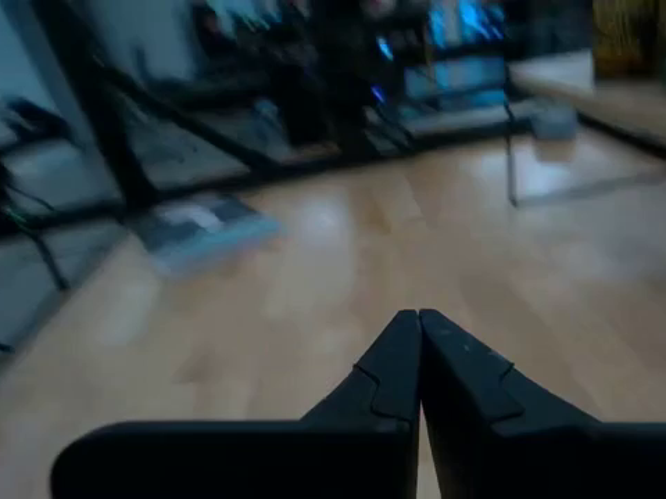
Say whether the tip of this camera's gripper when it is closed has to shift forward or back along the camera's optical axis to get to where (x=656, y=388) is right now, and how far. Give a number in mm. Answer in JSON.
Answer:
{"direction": "forward", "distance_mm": 138}

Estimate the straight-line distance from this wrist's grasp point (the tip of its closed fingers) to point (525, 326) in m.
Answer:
0.246

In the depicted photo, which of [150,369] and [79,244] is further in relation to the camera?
[79,244]

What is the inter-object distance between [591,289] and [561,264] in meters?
0.042

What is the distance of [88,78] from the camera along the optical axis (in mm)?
683

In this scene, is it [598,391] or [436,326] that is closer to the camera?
[436,326]

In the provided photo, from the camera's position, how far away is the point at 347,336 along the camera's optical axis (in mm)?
358

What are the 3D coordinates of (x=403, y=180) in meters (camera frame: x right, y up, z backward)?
(0.099, 0.096, -0.628)

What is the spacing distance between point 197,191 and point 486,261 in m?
0.522

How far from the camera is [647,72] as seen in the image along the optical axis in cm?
27.5

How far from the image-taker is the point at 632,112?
250 millimetres

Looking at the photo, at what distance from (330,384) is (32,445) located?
0.214m

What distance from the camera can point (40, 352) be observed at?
0.440 meters

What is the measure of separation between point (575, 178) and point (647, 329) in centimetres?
28.1

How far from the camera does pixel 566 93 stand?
0.320 m

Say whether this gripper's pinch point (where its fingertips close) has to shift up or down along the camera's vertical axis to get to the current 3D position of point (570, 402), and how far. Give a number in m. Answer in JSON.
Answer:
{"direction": "down", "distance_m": 0.072}

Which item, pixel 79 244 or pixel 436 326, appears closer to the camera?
pixel 436 326

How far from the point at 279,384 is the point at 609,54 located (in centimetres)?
32.2

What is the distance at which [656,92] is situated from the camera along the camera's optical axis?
0.253 metres

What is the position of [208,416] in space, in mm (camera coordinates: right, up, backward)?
(-84, -115, -317)

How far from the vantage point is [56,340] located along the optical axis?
0.455m

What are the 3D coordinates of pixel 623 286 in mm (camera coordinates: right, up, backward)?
(227, -29, -330)

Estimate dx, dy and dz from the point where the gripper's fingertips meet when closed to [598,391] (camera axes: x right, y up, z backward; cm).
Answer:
(13.8, -6.6, -14.6)

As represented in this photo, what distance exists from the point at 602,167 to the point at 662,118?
34.3 cm

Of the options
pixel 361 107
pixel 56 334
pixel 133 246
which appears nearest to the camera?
pixel 56 334

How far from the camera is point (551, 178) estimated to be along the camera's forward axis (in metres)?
0.531

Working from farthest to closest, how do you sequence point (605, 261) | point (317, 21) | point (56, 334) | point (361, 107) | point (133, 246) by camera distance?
point (361, 107), point (133, 246), point (317, 21), point (56, 334), point (605, 261)
